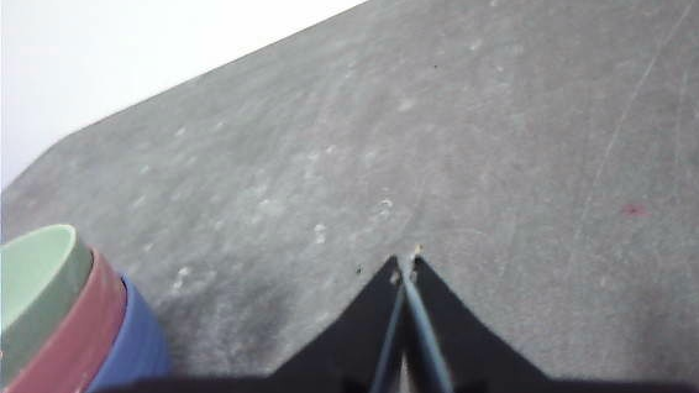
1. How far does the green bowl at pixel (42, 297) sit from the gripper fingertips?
20.0 cm.
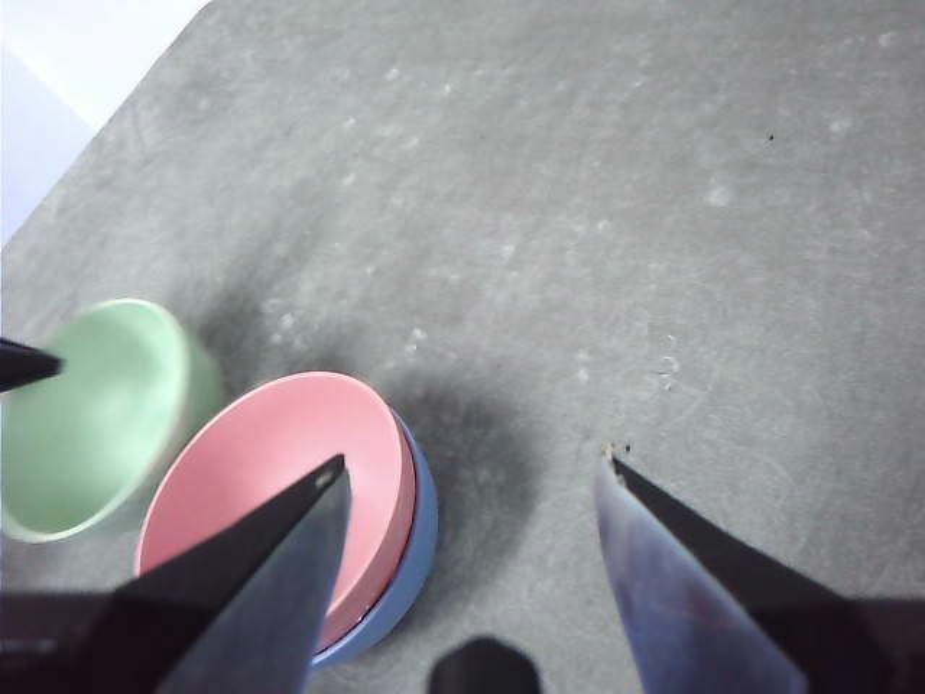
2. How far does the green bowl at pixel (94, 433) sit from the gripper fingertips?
42.2 cm.
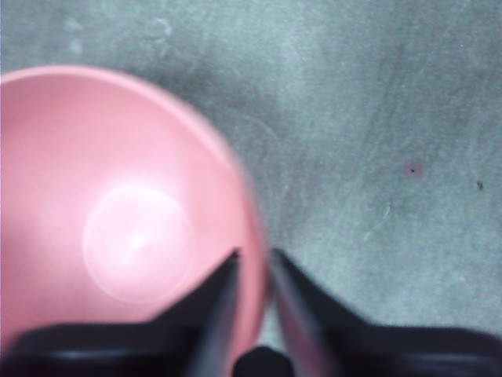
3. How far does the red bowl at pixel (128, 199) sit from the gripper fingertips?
9.7 cm.
